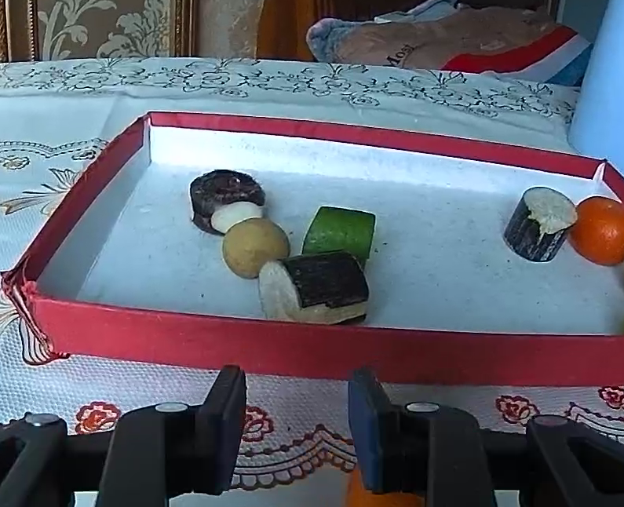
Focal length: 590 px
Prompt: Tell me how far into the scene the surface at [55, 123] sits, measured from the camera. Measure in centimeters.
Response: 42.7 cm

Prompt: Need depth of the surface at [200, 306] from the camera. Measure in centimeters.
Response: 25.8 cm

Prompt: Looking at this photo, what's the depth of the surface at [486, 133] (centimeters)?
Response: 49.0 cm

Prompt: Estimate how far from the lens the surface at [93, 120] is. Measure in centimeters.
Response: 43.1 cm

Prompt: distance from camera to the surface at [393, 136] (centimeters)?
Response: 37.2 cm

